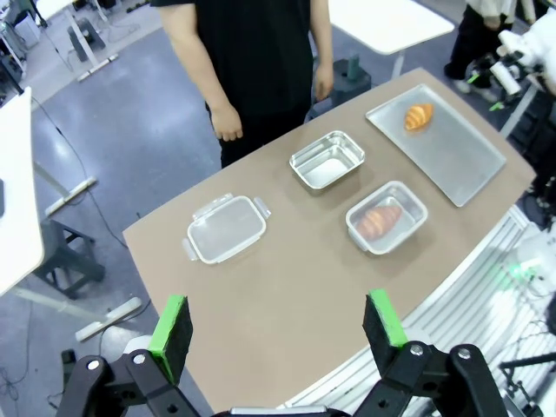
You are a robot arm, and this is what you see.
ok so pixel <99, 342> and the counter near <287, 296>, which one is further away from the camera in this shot pixel <99, 342>
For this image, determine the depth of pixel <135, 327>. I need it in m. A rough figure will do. 1.59 m
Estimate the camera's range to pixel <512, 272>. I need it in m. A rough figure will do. 0.81 m
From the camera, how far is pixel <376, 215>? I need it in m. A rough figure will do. 0.78 m
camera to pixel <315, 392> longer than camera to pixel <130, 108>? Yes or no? no
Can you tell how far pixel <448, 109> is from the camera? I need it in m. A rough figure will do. 0.94 m
